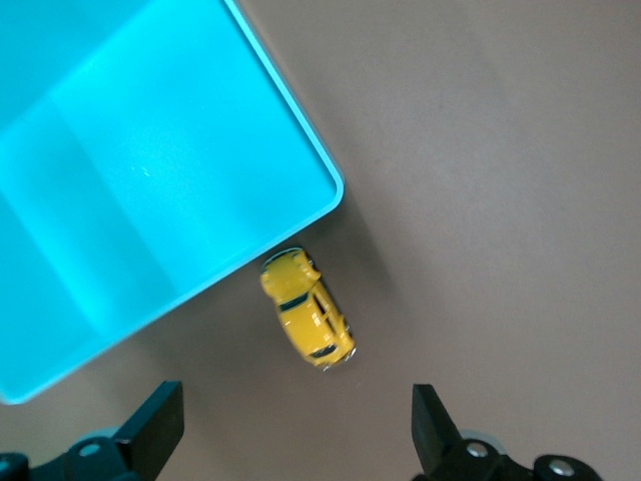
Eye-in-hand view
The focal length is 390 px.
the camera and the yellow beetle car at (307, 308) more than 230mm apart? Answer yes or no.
Yes.
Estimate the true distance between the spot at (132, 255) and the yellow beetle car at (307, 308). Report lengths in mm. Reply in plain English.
I'd say 187mm.
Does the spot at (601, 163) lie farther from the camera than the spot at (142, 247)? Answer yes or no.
No.
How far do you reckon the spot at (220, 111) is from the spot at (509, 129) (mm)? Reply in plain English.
238mm or so.
